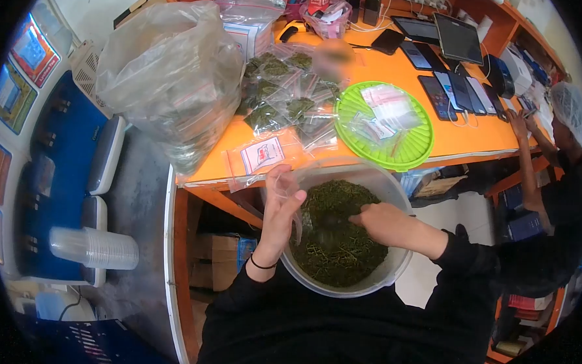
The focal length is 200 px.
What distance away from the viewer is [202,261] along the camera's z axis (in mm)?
921

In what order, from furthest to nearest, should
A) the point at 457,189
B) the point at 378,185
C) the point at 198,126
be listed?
1. the point at 457,189
2. the point at 378,185
3. the point at 198,126

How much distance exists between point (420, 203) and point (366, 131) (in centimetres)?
87.9

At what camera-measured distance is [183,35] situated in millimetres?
176

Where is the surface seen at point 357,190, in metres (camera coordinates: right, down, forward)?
(0.147, 0.019, 0.431)

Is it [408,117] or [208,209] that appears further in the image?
[208,209]

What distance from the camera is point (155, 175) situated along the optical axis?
1.442 feet

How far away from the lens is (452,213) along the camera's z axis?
1.07m

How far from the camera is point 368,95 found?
429 millimetres

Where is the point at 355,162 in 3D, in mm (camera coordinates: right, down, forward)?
(128, -39, 384)

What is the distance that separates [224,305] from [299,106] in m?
0.43

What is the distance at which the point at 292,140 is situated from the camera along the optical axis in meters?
0.41

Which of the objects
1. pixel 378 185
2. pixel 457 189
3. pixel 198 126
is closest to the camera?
pixel 198 126

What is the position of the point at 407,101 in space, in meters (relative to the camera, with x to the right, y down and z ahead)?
(0.291, -0.199, 0.416)

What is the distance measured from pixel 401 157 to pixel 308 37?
0.49 m

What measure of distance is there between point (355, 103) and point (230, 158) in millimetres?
311

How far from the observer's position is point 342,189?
17.25 inches

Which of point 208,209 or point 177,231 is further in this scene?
point 208,209

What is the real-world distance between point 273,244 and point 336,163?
20.6 centimetres

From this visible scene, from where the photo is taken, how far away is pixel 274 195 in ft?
0.89

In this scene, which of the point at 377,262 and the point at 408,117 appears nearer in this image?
the point at 377,262

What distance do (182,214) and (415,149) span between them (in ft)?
1.86

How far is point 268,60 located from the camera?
42.6cm
